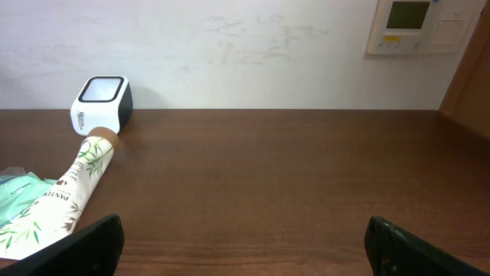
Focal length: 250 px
Distance from the fingertips to the tube seen at column 44, row 222: 11.2 in.
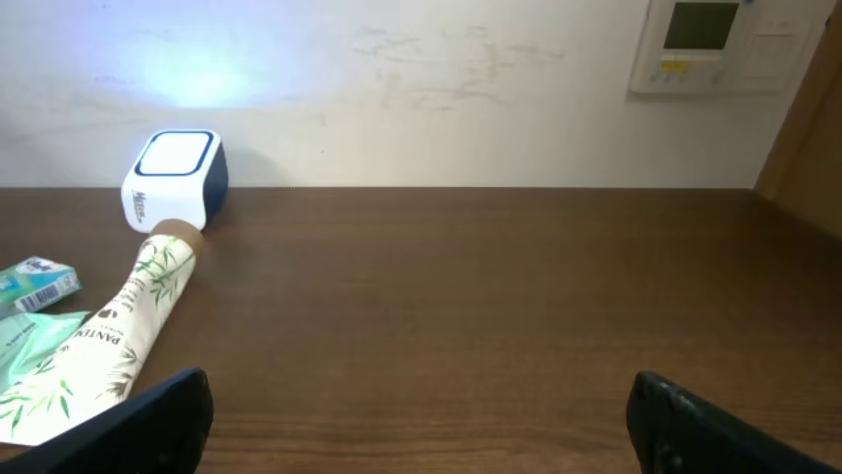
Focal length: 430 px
Distance from the fingertips to the tube seen at column 80, row 381: 11.2 in.
